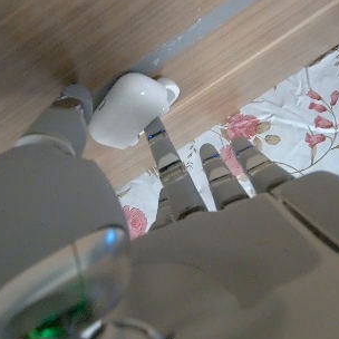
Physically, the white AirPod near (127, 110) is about 6 cm in length.
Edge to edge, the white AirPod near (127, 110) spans 3 cm.
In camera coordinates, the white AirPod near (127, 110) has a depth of 16 cm.
